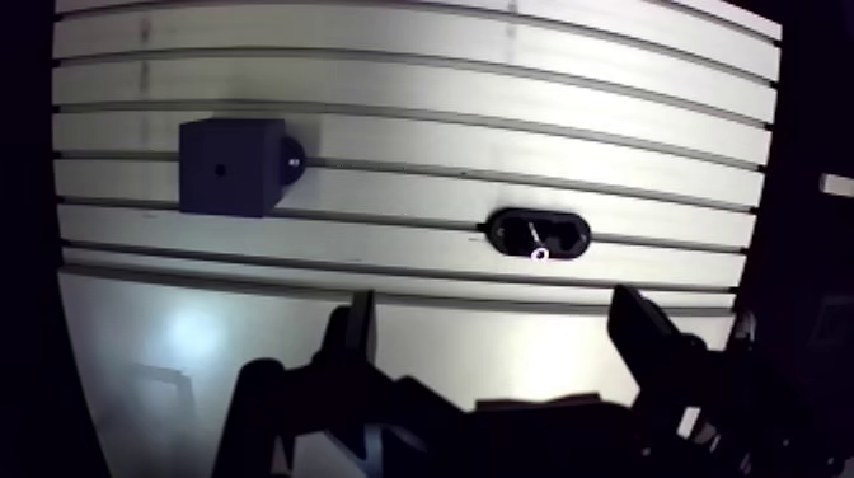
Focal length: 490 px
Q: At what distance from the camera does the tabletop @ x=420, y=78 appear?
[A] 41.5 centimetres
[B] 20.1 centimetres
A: A
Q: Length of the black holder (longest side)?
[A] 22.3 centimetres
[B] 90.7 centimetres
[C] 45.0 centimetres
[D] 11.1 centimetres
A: D
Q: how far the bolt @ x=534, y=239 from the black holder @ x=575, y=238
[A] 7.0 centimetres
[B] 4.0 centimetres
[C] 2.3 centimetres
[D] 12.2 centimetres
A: B
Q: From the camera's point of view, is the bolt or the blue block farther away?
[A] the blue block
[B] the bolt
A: B
